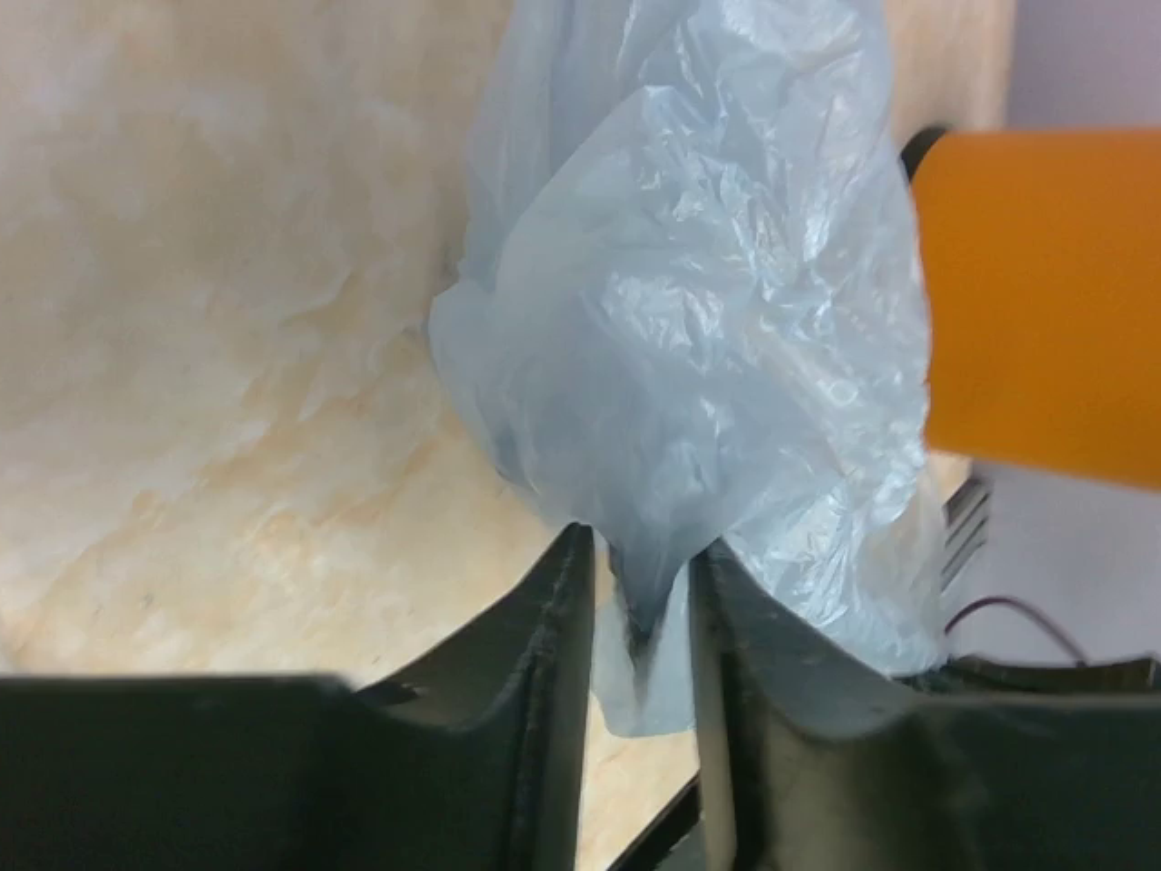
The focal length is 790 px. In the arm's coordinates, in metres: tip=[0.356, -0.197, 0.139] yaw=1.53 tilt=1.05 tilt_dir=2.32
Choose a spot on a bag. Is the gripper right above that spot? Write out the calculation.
Bag: at (710, 307)
Where the gripper would land: (638, 537)
Offset right in the image ≈ 0.027 m
Offset up in the image ≈ 0.042 m
Image right, in the arm's axes = (cos(yaw), sin(yaw)) = (cos(1.53), sin(1.53)) = (0.041, 0.999)
Image up, in the arm's axes = (-sin(yaw), cos(yaw)) = (-0.999, 0.041)
Move = offset right × image right + offset up × image up = 0.027 × (0.041, 0.999) + 0.042 × (-0.999, 0.041) = (-0.041, 0.029) m
New position = tip + move = (0.356, -0.197) + (-0.041, 0.029) = (0.315, -0.168) m
Distance to move = √((-0.041)² + 0.029²) = 0.050 m
Lined up (within 0.02 m)? 0.050 ≥ 0.02, so no
